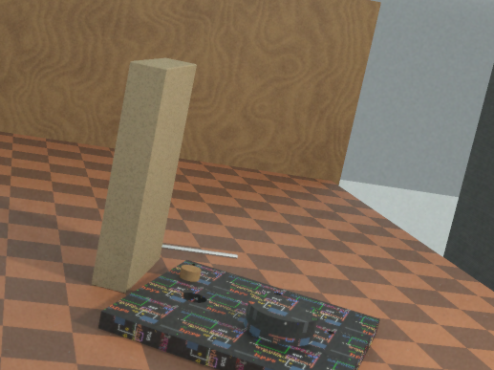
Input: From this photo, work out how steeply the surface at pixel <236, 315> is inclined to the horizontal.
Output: about 0°
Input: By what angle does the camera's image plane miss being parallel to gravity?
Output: about 11°
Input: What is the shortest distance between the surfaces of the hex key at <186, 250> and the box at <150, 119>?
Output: about 5 mm
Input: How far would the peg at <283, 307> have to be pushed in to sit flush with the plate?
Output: about 16 mm
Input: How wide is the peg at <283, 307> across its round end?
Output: about 47 mm
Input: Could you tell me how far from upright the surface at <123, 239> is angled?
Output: about 0°
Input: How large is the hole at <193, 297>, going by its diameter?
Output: about 19 mm
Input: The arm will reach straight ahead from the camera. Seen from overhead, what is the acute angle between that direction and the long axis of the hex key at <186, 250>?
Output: about 75°
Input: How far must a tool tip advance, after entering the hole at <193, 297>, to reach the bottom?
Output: about 5 mm
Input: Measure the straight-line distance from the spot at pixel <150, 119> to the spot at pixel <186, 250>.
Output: about 188 mm
